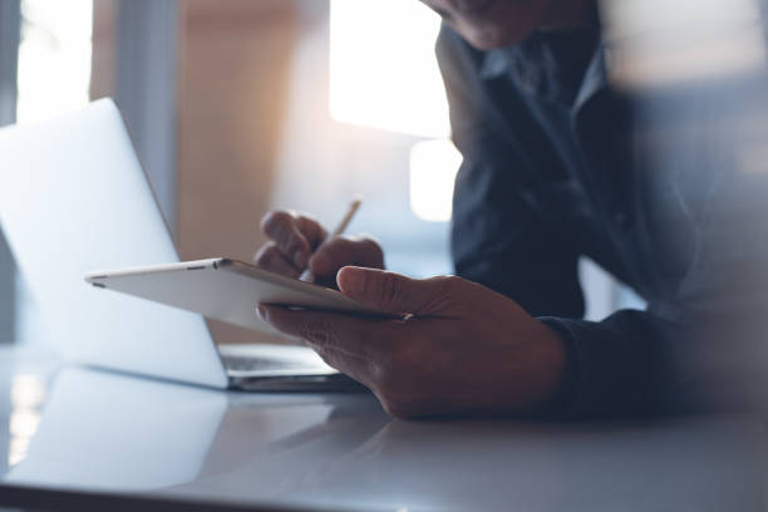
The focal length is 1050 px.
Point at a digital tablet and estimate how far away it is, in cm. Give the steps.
Position in the image: (224, 290)
Edges: (85, 275), (389, 315)
Size in the image = √((389 − 85)² + (315 − 275)²) = 307 px
Real size ≈ 18.0 cm
Distance = focal length × real size ÷ size in the image = 1050 × 18.0 ÷ 307 = 61.6 cm
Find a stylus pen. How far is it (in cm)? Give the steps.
Position in the image: (334, 234)
Edges: (303, 280), (359, 198)
Size in the image = √((359 − 303)² + (280 − 198)²) = 99 px
Real size ≈ 8.3 cm
Distance = focal length × real size ÷ size in the image = 1050 × 8.3 ÷ 99 = 88.0 cm
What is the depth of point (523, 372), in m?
0.66
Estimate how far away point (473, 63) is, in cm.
116.3
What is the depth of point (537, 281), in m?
1.11
